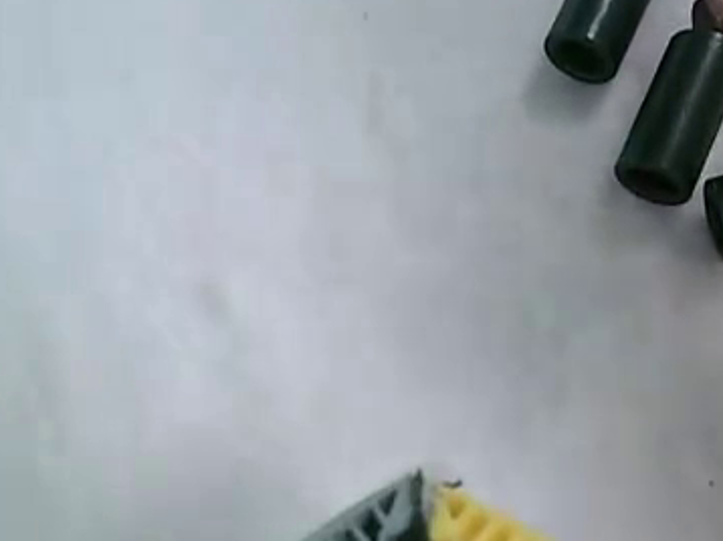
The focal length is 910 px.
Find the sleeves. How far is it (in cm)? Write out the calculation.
Position in the image: (677, 116)
Edges: (646, 198), (717, 31)
Size in pixels = √((717 - 646)² + (198 - 31)²) = 181 px
Actual size ≈ 3.5 cm
Depth = focal length × actual size / size in pixels = 910 × 3.5 / 181 = 17.6 cm
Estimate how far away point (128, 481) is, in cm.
18.7
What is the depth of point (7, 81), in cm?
21.1
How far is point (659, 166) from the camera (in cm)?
17.8
